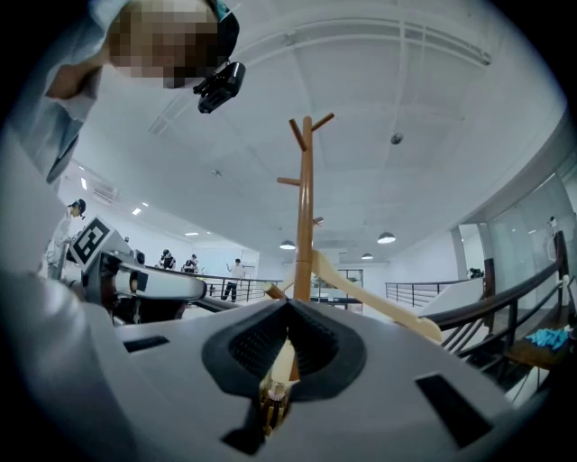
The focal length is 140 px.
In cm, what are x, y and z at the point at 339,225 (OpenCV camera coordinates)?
(182.6, -24.0, 488.6)

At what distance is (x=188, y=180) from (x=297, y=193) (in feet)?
9.360

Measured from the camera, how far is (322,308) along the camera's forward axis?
9.0 centimetres

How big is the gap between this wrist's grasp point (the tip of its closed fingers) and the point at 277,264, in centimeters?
648.3

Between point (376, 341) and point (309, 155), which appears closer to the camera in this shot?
point (376, 341)

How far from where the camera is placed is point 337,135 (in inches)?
84.31

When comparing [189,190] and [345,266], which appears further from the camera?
[345,266]

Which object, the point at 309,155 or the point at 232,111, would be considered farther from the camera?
the point at 232,111

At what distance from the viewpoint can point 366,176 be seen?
291.5 centimetres

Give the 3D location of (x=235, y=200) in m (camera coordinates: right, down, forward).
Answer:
(-1.644, -0.929, 3.883)

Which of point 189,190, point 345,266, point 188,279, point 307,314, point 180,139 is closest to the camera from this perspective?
point 307,314

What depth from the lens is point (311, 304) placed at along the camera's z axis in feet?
0.318

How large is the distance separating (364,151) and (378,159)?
1.308 ft

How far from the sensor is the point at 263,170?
3.080 metres

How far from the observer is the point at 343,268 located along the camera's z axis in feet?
21.721

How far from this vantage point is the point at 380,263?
238.32 inches

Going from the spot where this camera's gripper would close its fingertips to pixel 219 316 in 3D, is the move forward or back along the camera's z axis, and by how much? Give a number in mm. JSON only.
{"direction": "back", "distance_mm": 36}

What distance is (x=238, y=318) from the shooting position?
7.0 cm

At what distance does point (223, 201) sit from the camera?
364.7cm

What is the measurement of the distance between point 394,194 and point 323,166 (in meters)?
2.211

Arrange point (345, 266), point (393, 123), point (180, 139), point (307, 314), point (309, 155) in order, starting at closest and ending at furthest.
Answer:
1. point (307, 314)
2. point (309, 155)
3. point (393, 123)
4. point (180, 139)
5. point (345, 266)

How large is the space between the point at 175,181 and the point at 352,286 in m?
3.954

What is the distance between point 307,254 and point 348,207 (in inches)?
165.92

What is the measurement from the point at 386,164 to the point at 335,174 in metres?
1.189

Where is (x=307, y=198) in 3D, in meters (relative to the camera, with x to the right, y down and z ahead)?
(0.038, -0.073, 0.288)

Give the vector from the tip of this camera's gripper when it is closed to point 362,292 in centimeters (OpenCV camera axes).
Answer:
(12.1, 4.3, 8.2)

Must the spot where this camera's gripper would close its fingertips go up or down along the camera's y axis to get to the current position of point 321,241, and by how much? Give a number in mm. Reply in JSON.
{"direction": "down", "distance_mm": 396}
